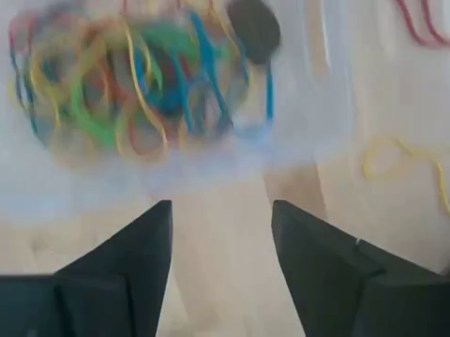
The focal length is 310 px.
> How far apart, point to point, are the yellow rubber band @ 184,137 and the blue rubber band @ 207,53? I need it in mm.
approximately 64mm
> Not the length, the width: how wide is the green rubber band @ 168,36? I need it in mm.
approximately 19mm
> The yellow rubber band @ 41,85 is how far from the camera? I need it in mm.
approximately 207mm
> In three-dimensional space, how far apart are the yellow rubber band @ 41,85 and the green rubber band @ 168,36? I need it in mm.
approximately 94mm
